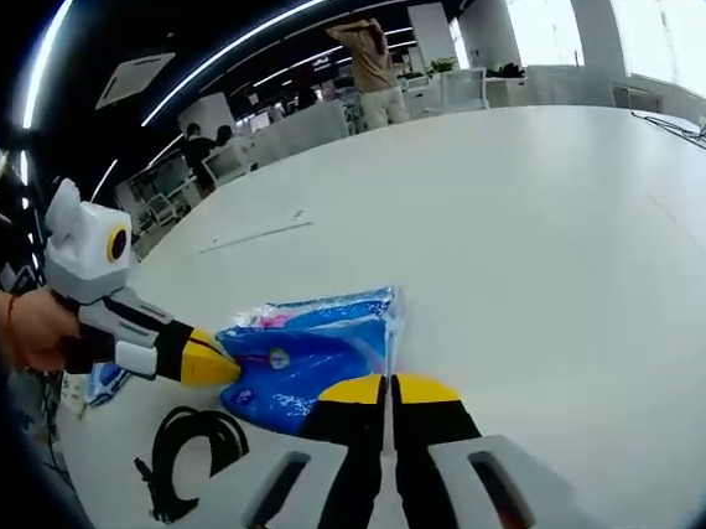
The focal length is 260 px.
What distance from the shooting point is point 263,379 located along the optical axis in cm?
16.2

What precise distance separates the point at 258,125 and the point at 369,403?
395.3 centimetres

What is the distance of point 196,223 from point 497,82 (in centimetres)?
304.7

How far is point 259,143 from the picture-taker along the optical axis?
41.21 inches

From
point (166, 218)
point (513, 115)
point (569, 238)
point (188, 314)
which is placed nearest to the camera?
point (569, 238)

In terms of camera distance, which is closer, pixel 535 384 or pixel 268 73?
pixel 535 384

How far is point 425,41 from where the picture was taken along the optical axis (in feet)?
12.20

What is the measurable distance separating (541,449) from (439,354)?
0.09 metres

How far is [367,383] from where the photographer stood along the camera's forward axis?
9.9 cm

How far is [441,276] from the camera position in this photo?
197mm

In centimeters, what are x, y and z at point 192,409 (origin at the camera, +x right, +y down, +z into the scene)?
(-14.4, 12.5, 17.0)

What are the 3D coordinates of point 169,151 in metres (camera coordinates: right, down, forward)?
(-3.935, -2.269, 4.087)

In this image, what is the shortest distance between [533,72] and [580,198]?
3785 mm

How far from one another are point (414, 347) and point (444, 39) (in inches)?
239.61

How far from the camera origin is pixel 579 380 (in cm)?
9.2

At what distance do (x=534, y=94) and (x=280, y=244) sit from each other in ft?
10.63

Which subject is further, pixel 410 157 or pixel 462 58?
pixel 462 58

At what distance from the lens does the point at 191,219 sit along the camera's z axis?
77.4cm

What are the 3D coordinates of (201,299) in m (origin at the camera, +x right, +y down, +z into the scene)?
(-0.206, 0.047, 0.308)

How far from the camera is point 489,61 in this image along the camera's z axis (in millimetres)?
3199

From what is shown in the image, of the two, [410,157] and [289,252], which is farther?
[410,157]

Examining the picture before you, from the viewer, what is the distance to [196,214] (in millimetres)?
798

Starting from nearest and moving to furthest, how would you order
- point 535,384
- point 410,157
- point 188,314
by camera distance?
point 535,384 → point 188,314 → point 410,157
